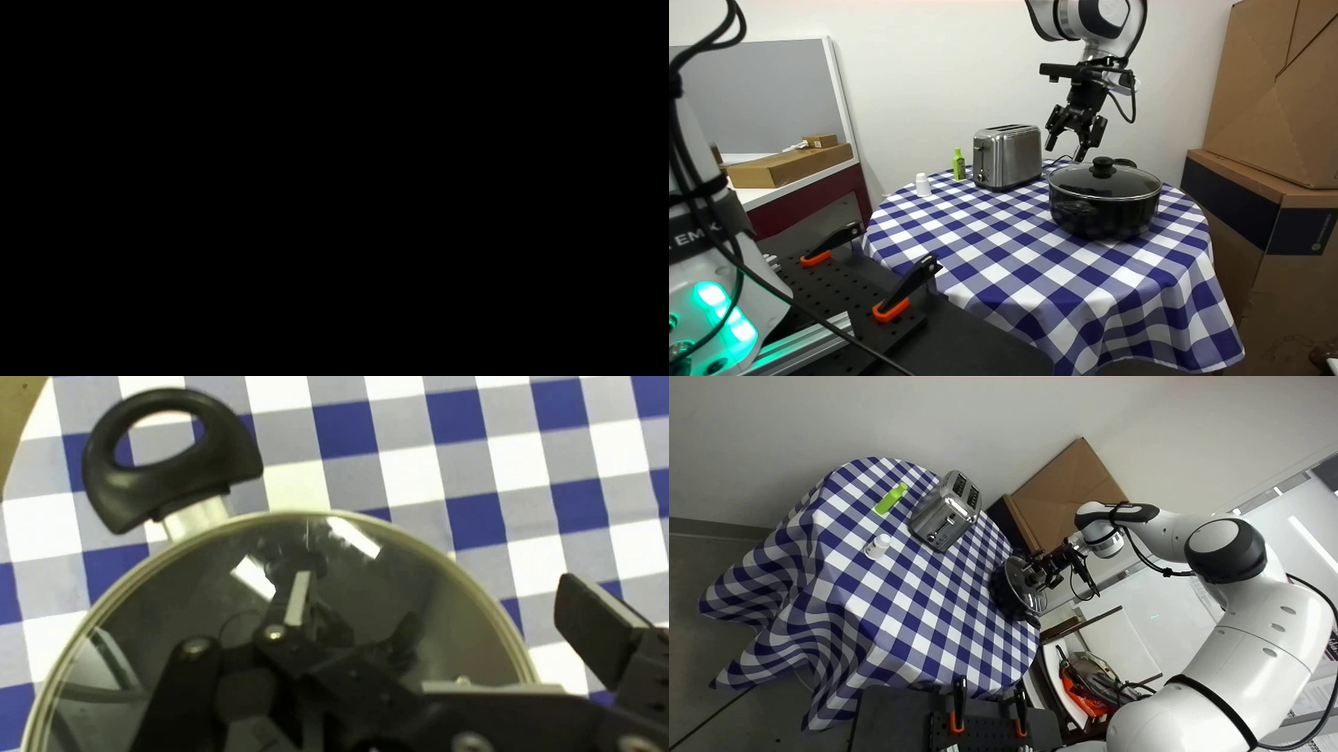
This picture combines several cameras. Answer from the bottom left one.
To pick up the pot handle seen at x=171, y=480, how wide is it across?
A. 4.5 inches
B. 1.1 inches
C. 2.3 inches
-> C
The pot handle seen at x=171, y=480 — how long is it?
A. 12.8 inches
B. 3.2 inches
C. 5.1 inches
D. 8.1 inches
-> B
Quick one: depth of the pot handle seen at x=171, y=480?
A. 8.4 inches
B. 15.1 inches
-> A
